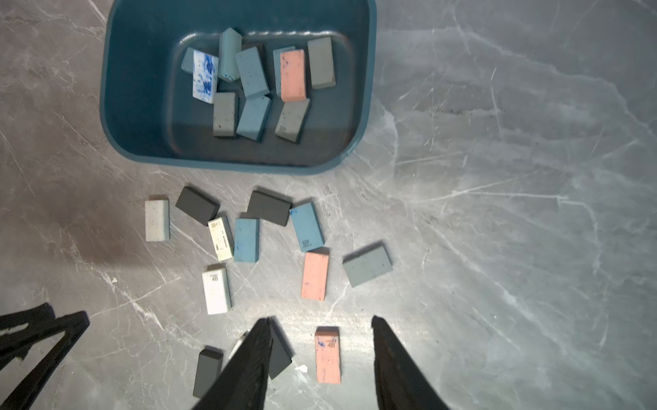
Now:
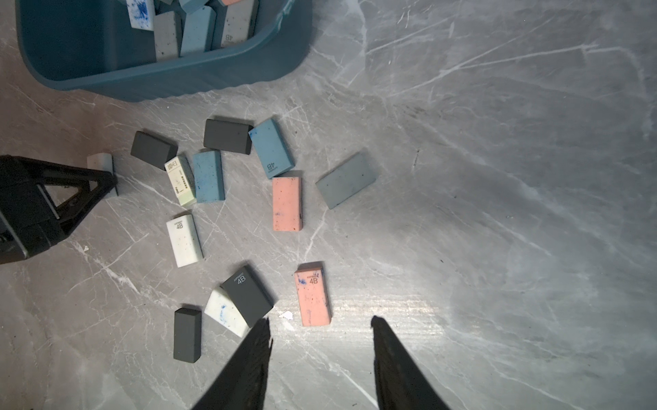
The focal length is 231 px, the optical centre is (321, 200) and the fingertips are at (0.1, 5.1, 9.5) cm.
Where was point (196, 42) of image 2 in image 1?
[252, 125]
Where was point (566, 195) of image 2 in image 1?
[535, 305]
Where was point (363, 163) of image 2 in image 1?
[384, 255]
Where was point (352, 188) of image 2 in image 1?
[373, 273]
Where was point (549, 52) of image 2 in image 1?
[534, 195]
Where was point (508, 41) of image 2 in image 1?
[506, 180]
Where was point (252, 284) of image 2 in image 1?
[276, 339]
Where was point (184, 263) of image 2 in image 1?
[215, 312]
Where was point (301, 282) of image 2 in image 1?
[320, 344]
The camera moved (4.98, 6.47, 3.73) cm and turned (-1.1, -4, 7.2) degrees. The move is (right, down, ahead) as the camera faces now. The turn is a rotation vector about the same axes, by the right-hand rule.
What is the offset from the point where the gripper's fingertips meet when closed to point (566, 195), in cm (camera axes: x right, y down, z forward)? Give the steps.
Match in image 1: (535, 305)
Lens distortion: small, but non-square pixels can throw off triangulation
Depth ≈ 16.5 cm
Right of the camera = (x - centre x) × depth / focal length = (566 - 321) × 16.5 / 231 = 17.5 cm
Down from the camera = (y - centre y) × depth / focal length = (195 - 200) × 16.5 / 231 = -0.4 cm
From the fingertips = (right, down, depth) - fingertips = (17.5, -0.4, 16.5) - (0.1, 5.1, 9.5) = (17.4, -5.5, 7.0) cm
Would closing now pinch that exact spot? no
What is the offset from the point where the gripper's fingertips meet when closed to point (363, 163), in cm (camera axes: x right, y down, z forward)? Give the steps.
Match in image 1: (384, 255)
Lens distortion: small, but non-square pixels can throw off triangulation
Depth ≈ 18.6 cm
Right of the camera ≈ 3.4 cm
Down from the camera ≈ -2.7 cm
From the fingertips = (right, down, depth) - fingertips = (3.4, -2.7, 18.6) - (0.1, 5.1, 9.5) = (3.3, -7.8, 9.1) cm
Would closing now pinch that exact spot? no
